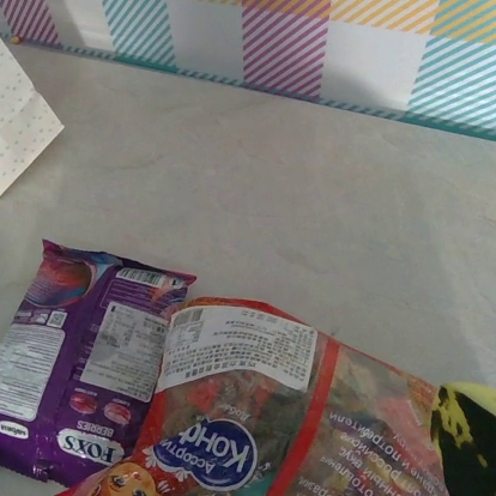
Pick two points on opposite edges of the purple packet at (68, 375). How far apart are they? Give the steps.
Physical size ~ 16.2 cm
Edges: (32, 476), (111, 255)
Size in the image = sqrt((111 - 32)**2 + (476 - 255)**2) = 235 px
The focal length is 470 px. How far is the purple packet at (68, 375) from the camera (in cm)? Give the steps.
Depth = focal length * physical size / size in the image = 470 * 16.2 / 235 = 32.4 cm
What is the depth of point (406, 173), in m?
0.42
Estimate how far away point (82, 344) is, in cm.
32.9
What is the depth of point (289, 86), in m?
0.51
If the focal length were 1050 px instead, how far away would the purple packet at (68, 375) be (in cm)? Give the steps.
Depth = focal length * physical size / size in the image = 1050 * 16.2 / 235 = 72.4 cm
